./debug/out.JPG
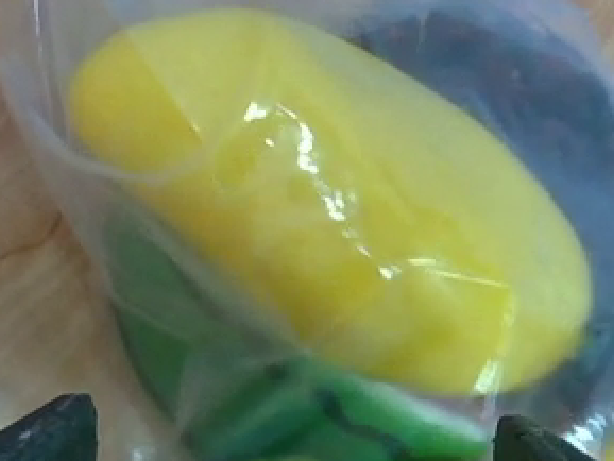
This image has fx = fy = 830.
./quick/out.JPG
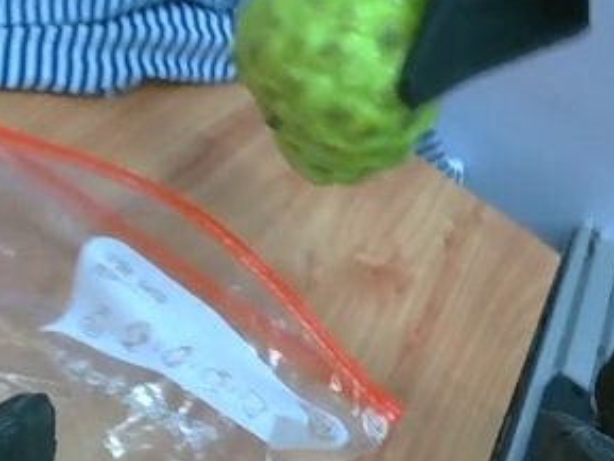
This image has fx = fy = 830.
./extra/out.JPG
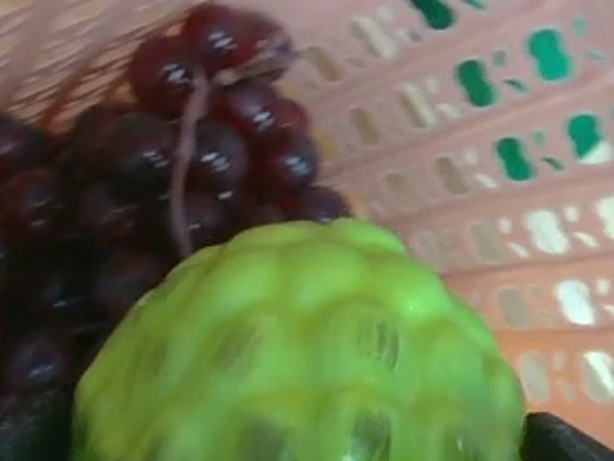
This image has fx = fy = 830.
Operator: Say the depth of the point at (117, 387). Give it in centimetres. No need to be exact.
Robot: 12 centimetres
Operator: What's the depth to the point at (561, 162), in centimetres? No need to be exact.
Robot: 21 centimetres
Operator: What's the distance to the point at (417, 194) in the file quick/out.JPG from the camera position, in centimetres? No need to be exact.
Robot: 64 centimetres
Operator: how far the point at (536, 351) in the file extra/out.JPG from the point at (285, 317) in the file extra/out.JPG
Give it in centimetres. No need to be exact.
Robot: 14 centimetres
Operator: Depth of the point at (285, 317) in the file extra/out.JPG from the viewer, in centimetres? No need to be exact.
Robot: 12 centimetres
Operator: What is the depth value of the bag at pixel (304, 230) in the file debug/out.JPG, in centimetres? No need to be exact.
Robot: 16 centimetres
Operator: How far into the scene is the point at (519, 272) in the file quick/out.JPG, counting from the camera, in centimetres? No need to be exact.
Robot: 63 centimetres
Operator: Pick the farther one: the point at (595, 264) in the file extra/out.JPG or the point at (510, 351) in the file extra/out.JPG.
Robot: the point at (510, 351) in the file extra/out.JPG
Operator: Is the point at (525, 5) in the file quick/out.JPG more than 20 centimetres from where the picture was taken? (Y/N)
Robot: Y
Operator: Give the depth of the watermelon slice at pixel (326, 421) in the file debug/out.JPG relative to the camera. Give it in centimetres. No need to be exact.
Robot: 19 centimetres
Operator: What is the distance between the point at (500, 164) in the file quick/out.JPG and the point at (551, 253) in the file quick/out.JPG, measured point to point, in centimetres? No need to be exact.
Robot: 11 centimetres
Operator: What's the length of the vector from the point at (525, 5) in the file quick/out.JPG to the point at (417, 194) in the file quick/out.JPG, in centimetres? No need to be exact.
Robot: 35 centimetres
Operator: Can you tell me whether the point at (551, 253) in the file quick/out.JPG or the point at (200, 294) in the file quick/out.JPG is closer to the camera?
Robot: the point at (200, 294) in the file quick/out.JPG
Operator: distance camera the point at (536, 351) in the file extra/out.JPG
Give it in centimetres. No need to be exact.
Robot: 24 centimetres
